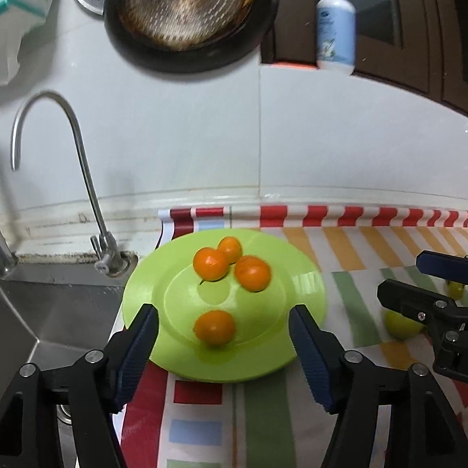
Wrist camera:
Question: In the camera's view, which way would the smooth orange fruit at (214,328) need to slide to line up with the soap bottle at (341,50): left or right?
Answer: right

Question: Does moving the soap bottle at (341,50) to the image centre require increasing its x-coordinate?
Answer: no

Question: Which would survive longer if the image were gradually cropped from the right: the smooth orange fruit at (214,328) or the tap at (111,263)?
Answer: the tap

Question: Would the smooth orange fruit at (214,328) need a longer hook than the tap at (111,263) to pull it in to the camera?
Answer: no

